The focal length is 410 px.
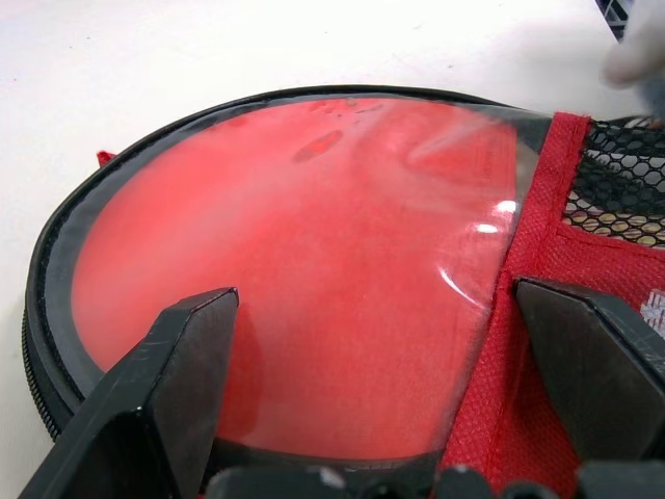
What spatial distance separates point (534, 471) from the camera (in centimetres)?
8.0

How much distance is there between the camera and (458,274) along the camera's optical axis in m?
0.110

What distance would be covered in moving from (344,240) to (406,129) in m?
0.059

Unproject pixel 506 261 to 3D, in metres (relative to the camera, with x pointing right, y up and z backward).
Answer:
(0.047, -0.003, -0.110)

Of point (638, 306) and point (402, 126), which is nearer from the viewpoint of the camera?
point (638, 306)

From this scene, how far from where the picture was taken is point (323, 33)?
0.286 meters

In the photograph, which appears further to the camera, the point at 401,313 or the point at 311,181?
the point at 311,181

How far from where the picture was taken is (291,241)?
0.405 feet

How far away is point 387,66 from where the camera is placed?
0.823 feet

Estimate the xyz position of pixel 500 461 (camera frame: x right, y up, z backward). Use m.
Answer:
(0.034, -0.042, -0.082)

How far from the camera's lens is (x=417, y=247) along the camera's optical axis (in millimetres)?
118

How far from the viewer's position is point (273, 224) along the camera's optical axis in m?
0.129

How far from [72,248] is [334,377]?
0.097 meters

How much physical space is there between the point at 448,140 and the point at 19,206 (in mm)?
188

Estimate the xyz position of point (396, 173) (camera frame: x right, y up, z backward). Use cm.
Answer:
(2.2, 2.7, -14.0)

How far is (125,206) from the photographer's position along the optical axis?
0.482 ft

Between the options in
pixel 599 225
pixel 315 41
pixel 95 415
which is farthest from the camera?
pixel 315 41

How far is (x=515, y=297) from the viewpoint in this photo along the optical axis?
10.3cm

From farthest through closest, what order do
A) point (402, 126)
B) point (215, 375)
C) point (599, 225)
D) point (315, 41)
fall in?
point (315, 41)
point (402, 126)
point (599, 225)
point (215, 375)

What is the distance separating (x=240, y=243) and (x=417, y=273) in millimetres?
54

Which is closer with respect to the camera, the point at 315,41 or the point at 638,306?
the point at 638,306

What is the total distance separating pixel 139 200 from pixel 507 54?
0.729ft
